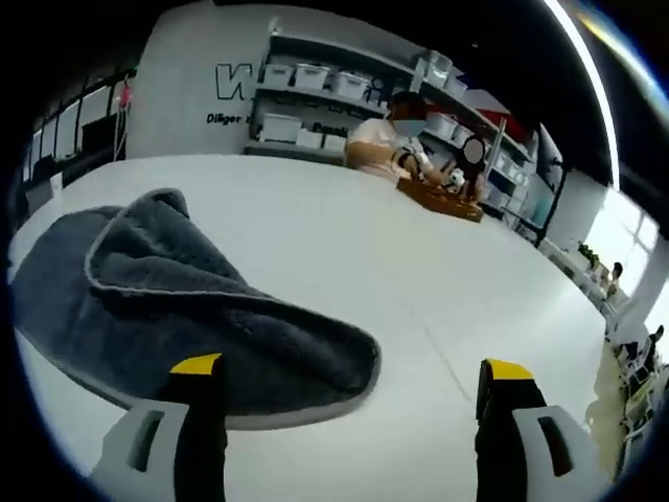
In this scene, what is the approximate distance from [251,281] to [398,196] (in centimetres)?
69.5

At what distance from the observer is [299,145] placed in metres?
1.905

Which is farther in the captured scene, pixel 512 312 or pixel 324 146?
pixel 324 146

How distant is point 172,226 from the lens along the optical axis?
0.689ft

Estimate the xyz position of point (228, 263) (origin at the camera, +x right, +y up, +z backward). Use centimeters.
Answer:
(-13.0, -0.3, -21.8)

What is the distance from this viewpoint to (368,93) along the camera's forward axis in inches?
83.64

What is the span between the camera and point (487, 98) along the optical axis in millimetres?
2419

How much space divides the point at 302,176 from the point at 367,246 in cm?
44.7

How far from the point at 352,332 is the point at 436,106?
10.869 ft

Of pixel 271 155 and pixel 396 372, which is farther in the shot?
pixel 271 155

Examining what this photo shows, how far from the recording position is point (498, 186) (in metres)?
3.249

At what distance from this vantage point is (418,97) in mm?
997

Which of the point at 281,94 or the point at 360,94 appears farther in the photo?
the point at 281,94

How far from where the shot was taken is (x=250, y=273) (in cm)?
24.4

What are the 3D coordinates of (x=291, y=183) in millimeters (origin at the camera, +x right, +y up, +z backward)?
(-160, 220, -592)

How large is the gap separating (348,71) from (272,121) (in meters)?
1.172

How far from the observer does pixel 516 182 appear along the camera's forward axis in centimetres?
280.6

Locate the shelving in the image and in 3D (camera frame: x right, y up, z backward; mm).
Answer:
(314, 104), at (-381, 1805, -2065)
